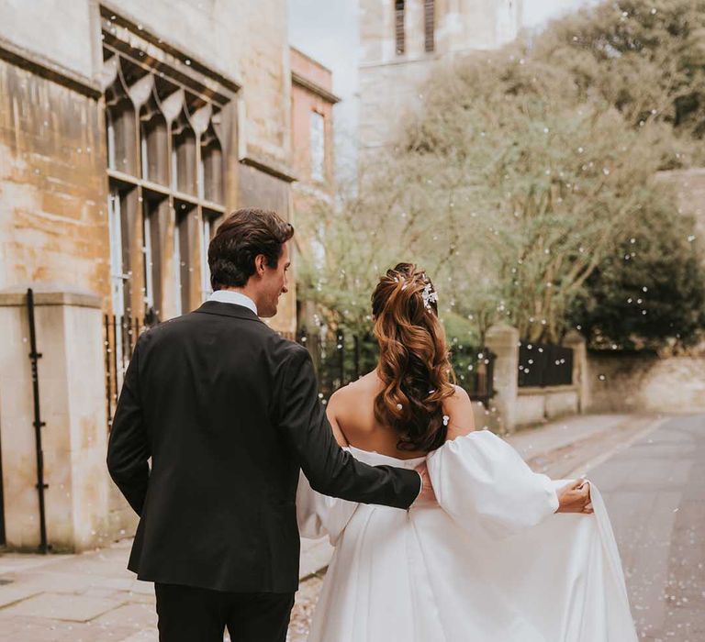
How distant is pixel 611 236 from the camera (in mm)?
21016

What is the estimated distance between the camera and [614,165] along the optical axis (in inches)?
760

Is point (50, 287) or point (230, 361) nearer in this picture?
point (230, 361)

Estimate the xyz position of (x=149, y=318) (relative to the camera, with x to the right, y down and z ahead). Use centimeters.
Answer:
(-194, -2, 773)

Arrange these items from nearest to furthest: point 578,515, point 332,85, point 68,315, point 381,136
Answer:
point 578,515, point 68,315, point 332,85, point 381,136

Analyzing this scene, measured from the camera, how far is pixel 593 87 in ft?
89.3

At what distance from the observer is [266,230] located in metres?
2.23

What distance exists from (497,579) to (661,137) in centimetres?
2470

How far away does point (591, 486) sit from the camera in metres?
2.83

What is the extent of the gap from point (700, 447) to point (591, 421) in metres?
7.18

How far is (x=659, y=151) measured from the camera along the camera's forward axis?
22703 millimetres

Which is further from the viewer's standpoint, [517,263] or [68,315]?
[517,263]

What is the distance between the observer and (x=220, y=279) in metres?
2.28

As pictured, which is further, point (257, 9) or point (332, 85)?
point (332, 85)

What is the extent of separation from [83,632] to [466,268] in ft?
40.2

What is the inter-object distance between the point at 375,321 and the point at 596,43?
32.4 metres

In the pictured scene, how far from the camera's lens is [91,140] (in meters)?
7.61

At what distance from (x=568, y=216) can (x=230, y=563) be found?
1657 centimetres

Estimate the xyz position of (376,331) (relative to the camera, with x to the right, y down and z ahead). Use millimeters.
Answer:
(85, 37, 2844)

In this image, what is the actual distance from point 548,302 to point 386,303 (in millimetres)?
17587

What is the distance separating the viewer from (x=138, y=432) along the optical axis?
2309mm

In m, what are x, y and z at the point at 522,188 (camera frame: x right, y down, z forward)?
(3.55, -2.77, 16.92)

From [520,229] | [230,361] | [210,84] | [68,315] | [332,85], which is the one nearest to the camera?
[230,361]
